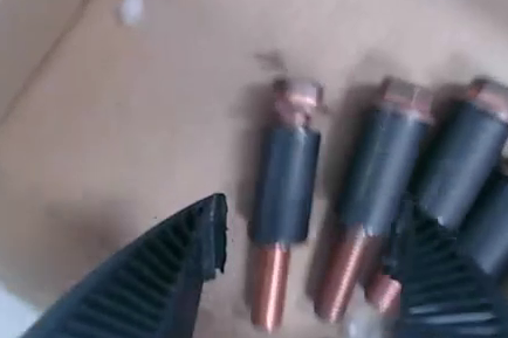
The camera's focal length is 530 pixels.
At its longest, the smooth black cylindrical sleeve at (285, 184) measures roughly 36 millimetres.
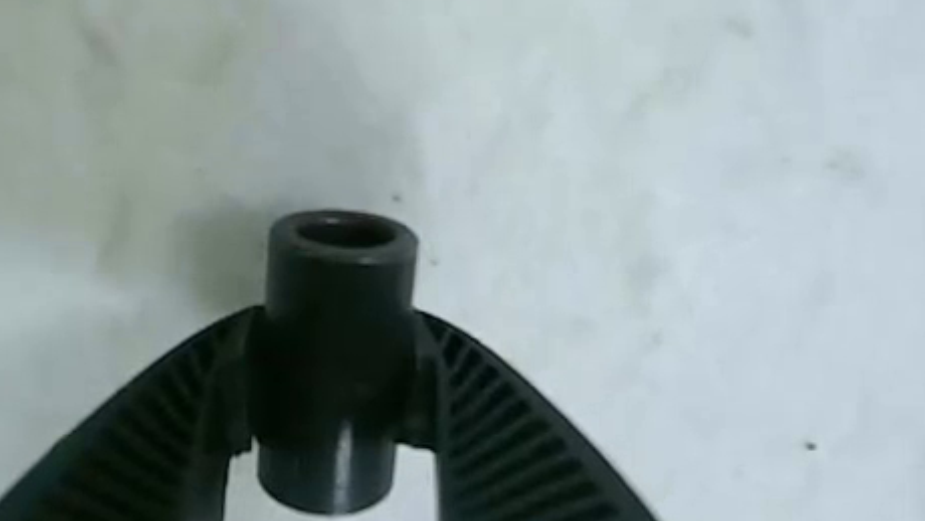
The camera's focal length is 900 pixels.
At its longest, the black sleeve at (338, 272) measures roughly 39 millimetres.
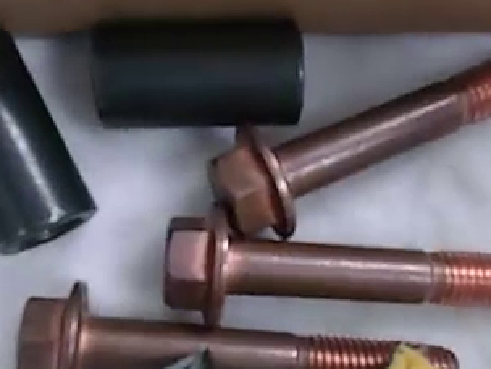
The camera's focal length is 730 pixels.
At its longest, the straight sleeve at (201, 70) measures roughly 47 millimetres.
